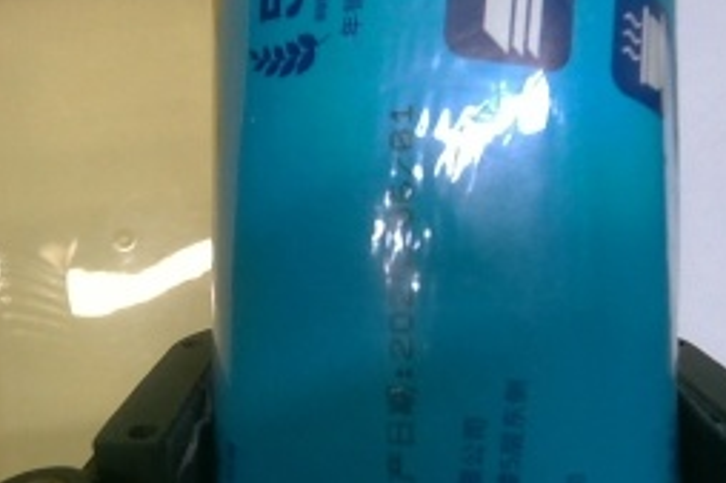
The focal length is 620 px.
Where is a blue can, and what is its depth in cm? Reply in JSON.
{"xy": [447, 341], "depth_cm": 6.2}
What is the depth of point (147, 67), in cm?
32.0
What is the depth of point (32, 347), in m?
0.304
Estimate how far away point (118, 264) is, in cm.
31.4
